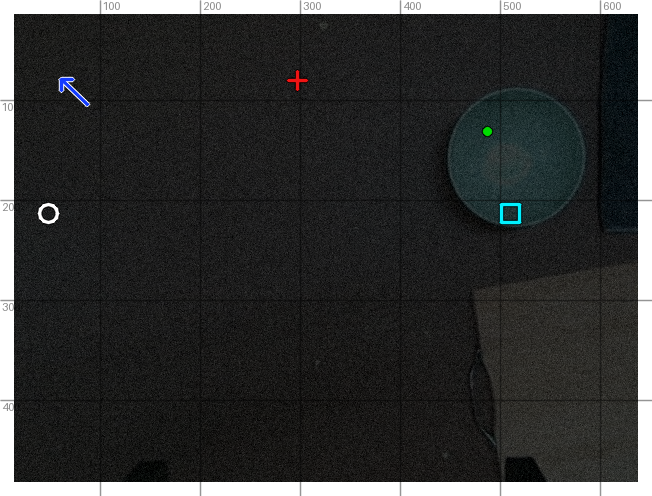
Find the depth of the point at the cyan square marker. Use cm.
around 56.0 centimetres
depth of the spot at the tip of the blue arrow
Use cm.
around 62.7 centimetres
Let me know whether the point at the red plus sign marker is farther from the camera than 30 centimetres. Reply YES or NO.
YES
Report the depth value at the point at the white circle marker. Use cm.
around 63.6 centimetres
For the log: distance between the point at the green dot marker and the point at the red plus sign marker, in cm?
around 20.3 centimetres
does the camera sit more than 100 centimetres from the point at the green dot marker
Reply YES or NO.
NO
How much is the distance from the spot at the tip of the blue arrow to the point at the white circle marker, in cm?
around 14.2 centimetres
